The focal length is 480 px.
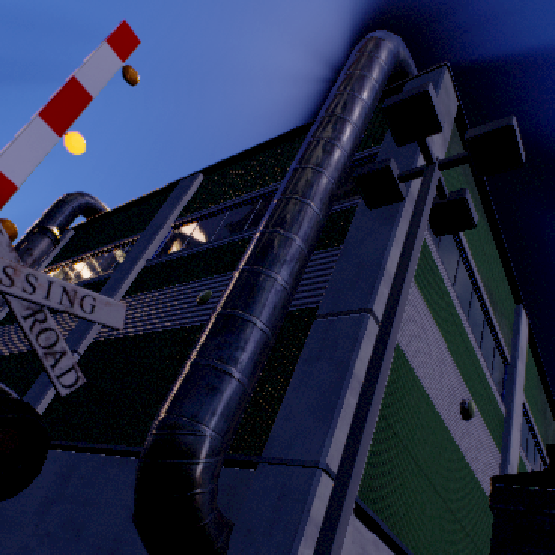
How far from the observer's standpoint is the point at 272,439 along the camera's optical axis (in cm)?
609

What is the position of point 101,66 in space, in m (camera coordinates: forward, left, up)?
(4.97, 1.69, 1.98)

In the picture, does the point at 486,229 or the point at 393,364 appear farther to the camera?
the point at 486,229

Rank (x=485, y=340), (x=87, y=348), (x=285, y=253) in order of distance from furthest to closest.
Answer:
(x=485, y=340), (x=87, y=348), (x=285, y=253)

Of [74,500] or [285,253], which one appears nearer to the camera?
[285,253]

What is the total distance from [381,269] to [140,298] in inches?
277

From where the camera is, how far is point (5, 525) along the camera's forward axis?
827 cm

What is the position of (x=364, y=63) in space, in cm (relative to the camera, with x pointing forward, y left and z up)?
(1088, -182, 436)

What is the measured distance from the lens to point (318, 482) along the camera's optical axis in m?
5.29

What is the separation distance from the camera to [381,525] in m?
6.17

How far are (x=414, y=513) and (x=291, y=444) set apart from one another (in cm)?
334

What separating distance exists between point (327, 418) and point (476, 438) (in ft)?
21.8

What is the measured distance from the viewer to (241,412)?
230 inches

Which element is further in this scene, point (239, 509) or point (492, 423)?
point (492, 423)

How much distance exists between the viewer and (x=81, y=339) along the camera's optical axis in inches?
471

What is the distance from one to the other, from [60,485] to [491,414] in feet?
33.4

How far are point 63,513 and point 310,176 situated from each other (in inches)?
277

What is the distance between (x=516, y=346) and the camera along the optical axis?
1460 cm

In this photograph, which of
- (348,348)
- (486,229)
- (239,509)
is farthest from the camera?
(486,229)

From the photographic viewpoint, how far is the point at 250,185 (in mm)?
13721

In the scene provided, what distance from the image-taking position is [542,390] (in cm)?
1797

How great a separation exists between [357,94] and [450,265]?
4.26m

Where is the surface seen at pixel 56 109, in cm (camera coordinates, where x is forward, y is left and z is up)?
(448, 194, 144)
